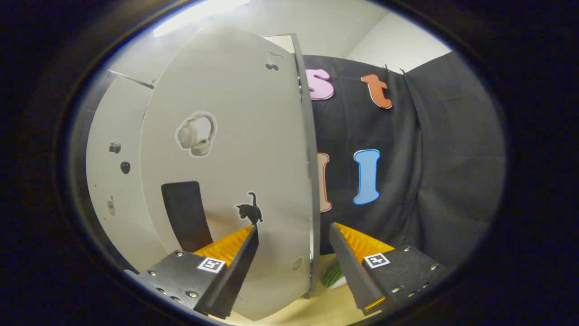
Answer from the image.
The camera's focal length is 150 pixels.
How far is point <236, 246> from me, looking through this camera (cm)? 9.8 cm
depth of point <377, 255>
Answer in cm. 6.7 cm
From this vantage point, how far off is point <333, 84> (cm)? 61.8 cm
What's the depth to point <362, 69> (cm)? 62.9 cm
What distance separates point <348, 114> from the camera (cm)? 62.3 cm
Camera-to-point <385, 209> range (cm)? 64.3 cm
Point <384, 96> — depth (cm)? 62.9 cm
